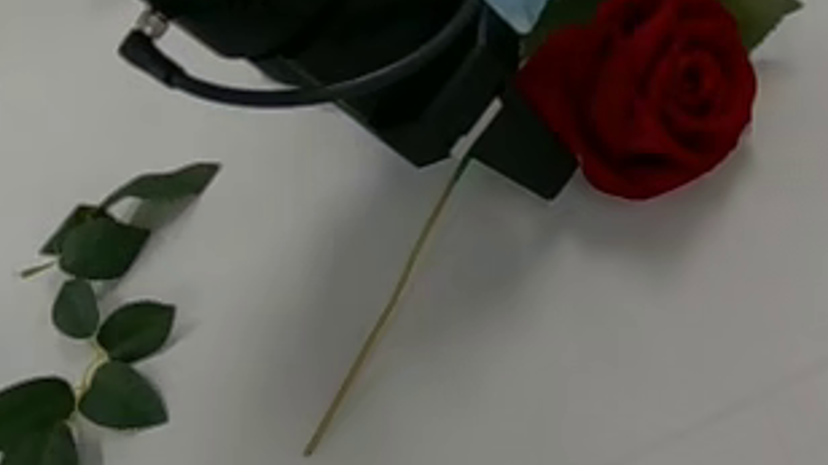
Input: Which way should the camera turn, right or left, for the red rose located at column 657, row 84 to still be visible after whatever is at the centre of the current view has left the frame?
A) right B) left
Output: A) right
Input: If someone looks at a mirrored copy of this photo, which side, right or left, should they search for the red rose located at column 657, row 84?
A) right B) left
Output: B) left
